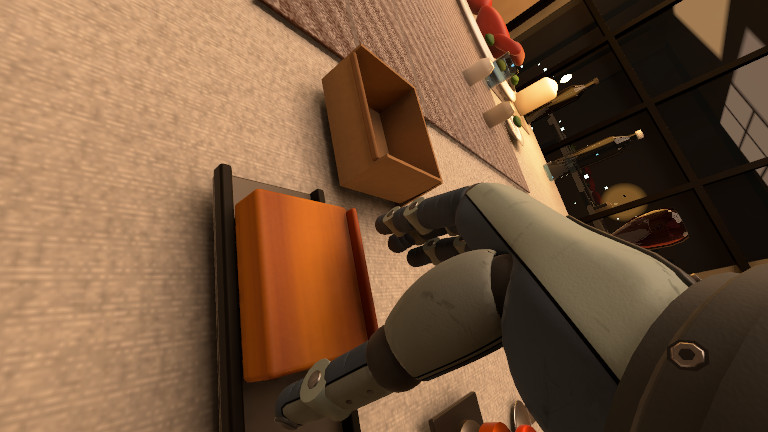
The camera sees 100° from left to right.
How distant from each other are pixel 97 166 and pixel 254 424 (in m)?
0.148

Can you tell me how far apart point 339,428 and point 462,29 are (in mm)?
1309

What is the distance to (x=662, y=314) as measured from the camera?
48 mm

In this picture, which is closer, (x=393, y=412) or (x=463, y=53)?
(x=393, y=412)

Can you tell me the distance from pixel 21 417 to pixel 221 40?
0.829ft

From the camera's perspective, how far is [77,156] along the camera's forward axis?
0.509 ft

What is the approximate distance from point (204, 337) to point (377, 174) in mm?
172

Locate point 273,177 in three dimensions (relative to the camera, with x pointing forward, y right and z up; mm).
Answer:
(244, -84, 29)

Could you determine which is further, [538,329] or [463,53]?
[463,53]

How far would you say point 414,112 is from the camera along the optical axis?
1.162ft

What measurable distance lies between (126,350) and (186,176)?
0.097 metres

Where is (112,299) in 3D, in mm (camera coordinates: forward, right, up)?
(146, -123, -38)

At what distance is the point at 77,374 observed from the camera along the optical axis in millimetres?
129

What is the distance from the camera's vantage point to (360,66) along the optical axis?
31.4cm

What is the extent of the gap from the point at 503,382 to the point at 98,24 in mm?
507

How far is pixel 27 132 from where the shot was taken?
0.144 metres

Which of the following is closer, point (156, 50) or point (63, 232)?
point (63, 232)

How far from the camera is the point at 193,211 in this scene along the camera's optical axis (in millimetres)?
188

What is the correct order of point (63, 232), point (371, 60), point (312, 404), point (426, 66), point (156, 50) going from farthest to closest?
point (426, 66) → point (371, 60) → point (156, 50) → point (63, 232) → point (312, 404)

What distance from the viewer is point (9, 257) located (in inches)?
4.98

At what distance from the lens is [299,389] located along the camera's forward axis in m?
0.107

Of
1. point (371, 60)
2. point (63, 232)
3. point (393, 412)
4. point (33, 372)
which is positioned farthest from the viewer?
point (371, 60)

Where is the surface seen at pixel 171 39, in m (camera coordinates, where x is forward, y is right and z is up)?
(0.220, -0.145, 0.120)
